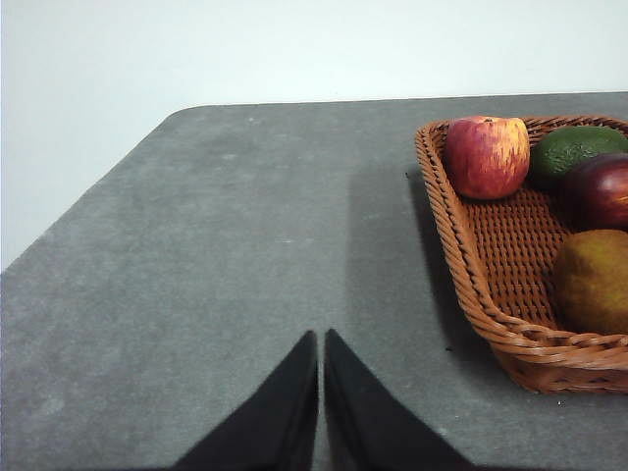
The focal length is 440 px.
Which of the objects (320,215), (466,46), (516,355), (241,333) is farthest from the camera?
(466,46)

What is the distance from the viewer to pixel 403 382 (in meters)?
0.251

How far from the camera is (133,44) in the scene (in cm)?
67.1

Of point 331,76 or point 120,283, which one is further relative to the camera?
point 331,76

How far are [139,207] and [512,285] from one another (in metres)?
0.342

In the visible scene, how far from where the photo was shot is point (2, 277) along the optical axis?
0.352 meters

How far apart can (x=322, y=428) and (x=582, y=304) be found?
0.521 feet

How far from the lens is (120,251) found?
1.227ft

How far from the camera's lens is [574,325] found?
0.260m

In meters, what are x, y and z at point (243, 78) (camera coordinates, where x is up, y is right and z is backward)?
(0.245, -0.120, -0.691)

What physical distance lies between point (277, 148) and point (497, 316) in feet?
1.335

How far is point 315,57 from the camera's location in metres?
0.673

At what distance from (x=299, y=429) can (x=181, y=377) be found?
0.192 metres

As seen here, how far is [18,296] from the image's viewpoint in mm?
330

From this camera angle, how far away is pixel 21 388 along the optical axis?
259 millimetres

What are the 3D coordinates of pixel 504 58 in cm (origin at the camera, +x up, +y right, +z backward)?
(26.7, 27.5, -67.1)

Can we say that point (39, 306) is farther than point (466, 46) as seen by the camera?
No

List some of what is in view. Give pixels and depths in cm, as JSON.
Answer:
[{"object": "kiwi", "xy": [594, 280], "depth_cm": 24.7}, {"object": "apple", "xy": [488, 156], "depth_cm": 35.8}, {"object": "basket", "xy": [471, 285], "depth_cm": 22.5}]
